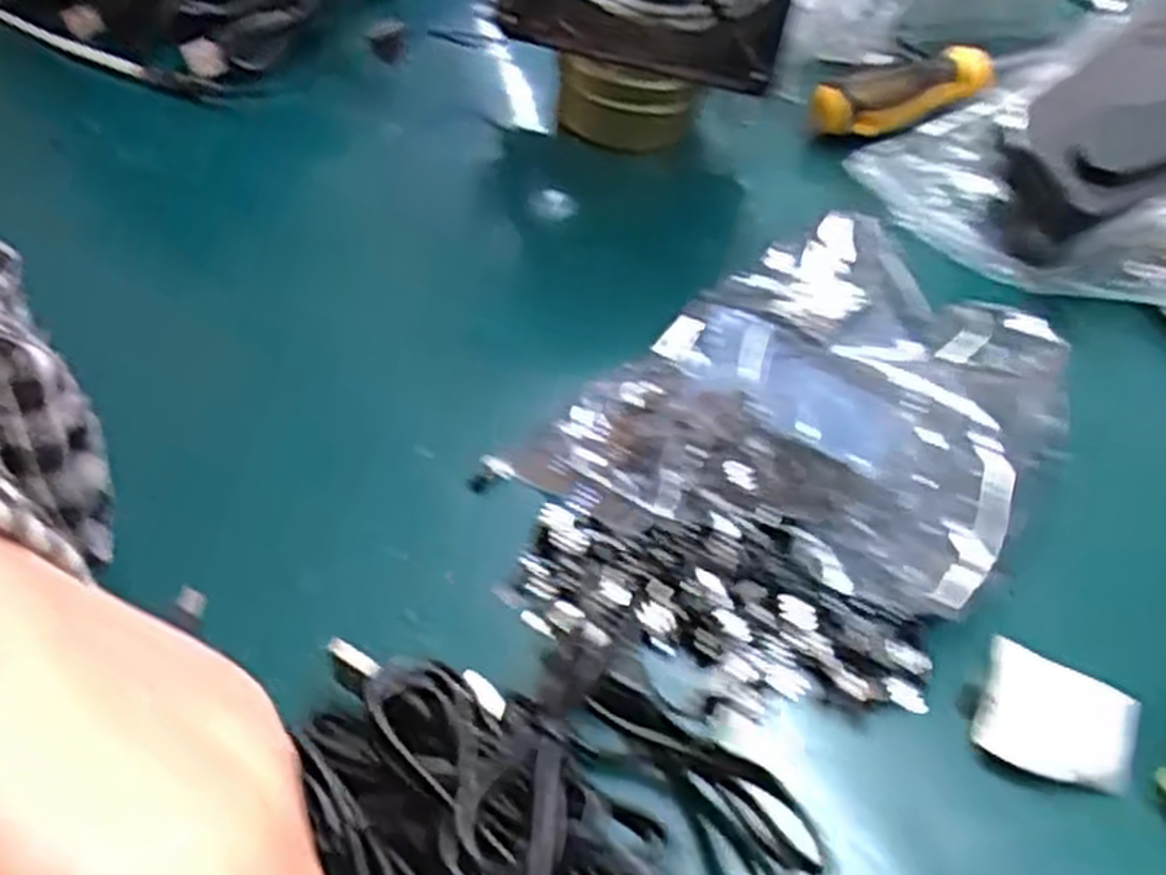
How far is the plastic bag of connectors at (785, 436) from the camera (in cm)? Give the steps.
Opposite edges: (950, 304), (702, 719)
Real span ≈ 14.7 cm
Apparent span = √((950 - 702)² + (719 - 304)²) = 483 px
Focal length ≈ 1080 px
Depth = focal length × real span / apparent span = 1080 × 14.7 / 483 = 32.9 cm
